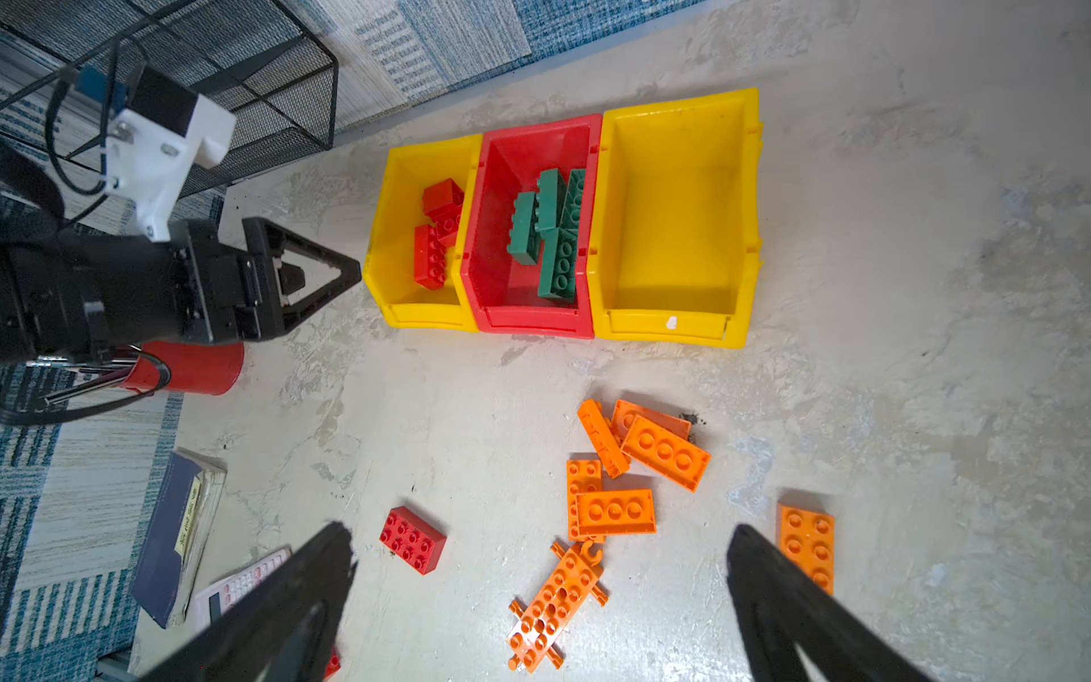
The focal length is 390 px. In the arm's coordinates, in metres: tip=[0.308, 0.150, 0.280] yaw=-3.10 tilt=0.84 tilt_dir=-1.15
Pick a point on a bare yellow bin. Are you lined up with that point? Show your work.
Bare yellow bin: at (673, 206)
Where the gripper would land if lowered vertically: (653, 487)
Gap right in the picture ≈ 0.041 m
Gap up in the picture ≈ 0.240 m
Picture right, in the arm's axes = (cos(yaw), sin(yaw)) = (cos(-3.10), sin(-3.10)) = (-0.999, -0.042)
Picture up, in the arm's axes = (-sin(yaw), cos(yaw)) = (0.042, -0.999)
Move = gap right · picture right + gap up · picture up = 0.041 · (-0.999, -0.042) + 0.240 · (0.042, -0.999) = (-0.031, -0.241) m
Target = tip + move = (0.308, 0.150) + (-0.031, -0.241) = (0.277, -0.091) m
Length of the move = √((-0.031)² + (-0.241)²) = 0.243 m
Lined up (within 0.02 m)? 0.243 ≥ 0.02, so no
